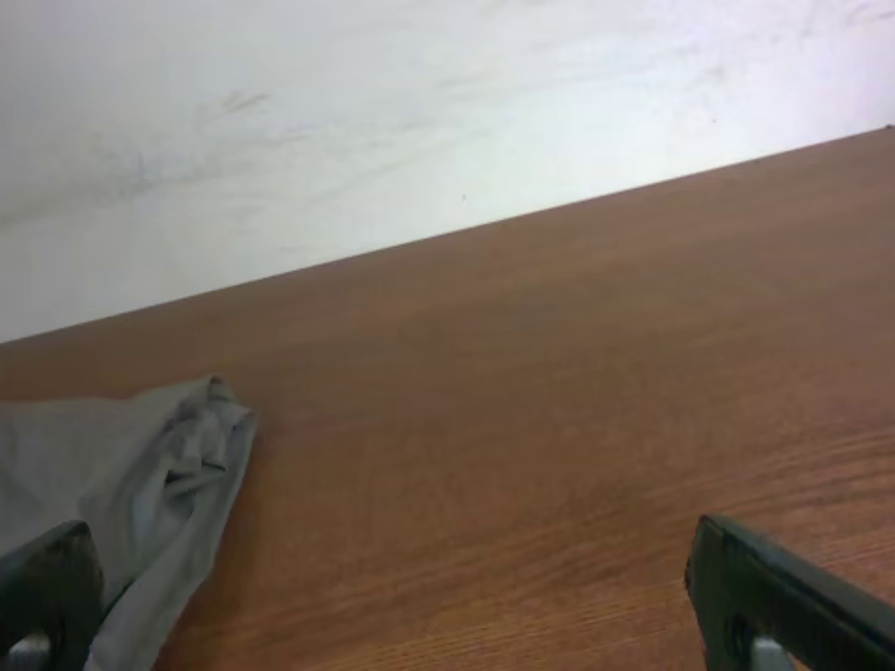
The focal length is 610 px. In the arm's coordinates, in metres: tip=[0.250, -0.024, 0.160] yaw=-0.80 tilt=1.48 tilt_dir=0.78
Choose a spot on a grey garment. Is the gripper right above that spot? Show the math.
Grey garment: at (146, 489)
Spot straight below the gripper: below the image
Gap right in the image ≈ -0.152 m
Gap up in the image ≈ 0.156 m
Image right, in the arm's axes = (cos(yaw), sin(yaw)) = (cos(-0.80), sin(-0.80)) = (0.697, -0.717)
Image up, in the arm's axes = (-sin(yaw), cos(yaw)) = (0.717, 0.697)
Move = gap right × image right + gap up × image up = -0.152 × (0.697, -0.717) + 0.156 × (0.717, 0.697) = (0.006, 0.218) m
Target = tip + move = (0.250, -0.024) + (0.006, 0.218) = (0.256, 0.194) m
Length of the move = √(0.006² + 0.218²) = 0.218 m
Lined up (within 0.02 m)? 0.218 ≥ 0.02, so no
